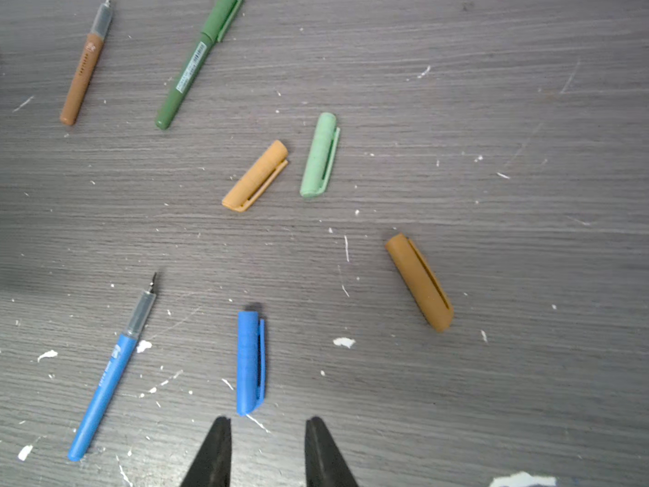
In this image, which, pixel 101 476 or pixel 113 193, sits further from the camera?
pixel 113 193

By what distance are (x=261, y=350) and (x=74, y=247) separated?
16.6 cm

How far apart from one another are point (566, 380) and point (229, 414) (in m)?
0.196

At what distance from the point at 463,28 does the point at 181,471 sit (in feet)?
1.149

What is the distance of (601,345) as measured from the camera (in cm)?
20.3

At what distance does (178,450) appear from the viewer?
0.179 m

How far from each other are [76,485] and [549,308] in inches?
12.37

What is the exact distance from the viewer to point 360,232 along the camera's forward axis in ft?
0.710

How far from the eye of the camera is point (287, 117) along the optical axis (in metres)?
0.238

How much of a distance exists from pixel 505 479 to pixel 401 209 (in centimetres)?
15.4

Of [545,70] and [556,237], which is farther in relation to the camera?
[545,70]

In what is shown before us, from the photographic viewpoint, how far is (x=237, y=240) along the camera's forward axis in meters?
0.213

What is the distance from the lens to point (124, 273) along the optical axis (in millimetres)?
206

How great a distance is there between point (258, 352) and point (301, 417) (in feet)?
0.148

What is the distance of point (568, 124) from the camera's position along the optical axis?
0.780 ft

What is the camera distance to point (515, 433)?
190mm

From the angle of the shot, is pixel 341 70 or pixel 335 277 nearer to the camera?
pixel 335 277

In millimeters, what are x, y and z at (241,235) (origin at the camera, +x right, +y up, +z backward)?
(-61, 5, -214)

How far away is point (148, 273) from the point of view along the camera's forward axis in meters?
0.206

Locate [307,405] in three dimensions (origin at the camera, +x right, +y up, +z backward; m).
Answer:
(-0.012, -0.094, -0.188)

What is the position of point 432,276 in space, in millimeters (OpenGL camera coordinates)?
(63, -20, -203)
